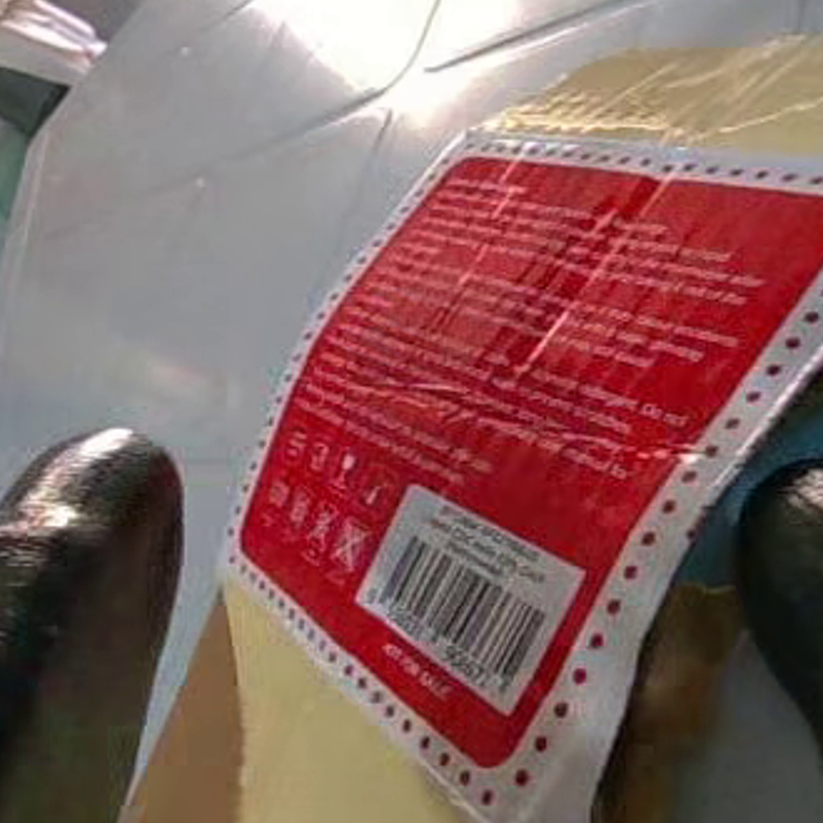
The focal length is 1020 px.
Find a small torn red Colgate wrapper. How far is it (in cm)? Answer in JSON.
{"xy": [577, 325], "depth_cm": 13.0}
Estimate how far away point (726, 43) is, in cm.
15.0
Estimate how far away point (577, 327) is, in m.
0.130
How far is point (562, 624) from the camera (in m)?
0.108
